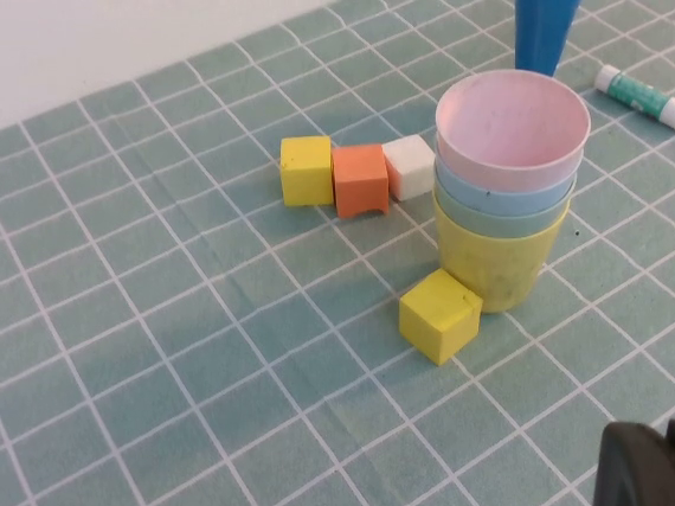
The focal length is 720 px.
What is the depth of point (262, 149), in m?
0.582
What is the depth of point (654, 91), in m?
0.582
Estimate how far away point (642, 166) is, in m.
0.557
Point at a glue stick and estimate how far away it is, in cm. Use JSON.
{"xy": [645, 100], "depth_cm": 58.3}
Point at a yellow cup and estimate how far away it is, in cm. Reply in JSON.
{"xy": [499, 269], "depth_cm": 41.5}
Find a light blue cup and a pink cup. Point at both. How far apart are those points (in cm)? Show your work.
Light blue cup: at (490, 225), depth ≈ 38.7 cm
Pink cup: at (512, 125), depth ≈ 40.7 cm
Difference across the image ≈ 6.0 cm
Depth difference = 40.7 − 38.7 = 2.0 cm
Total distance = √(difference across the image² + depth difference²) = √(6.0² + 2.0²) = 6.3 cm
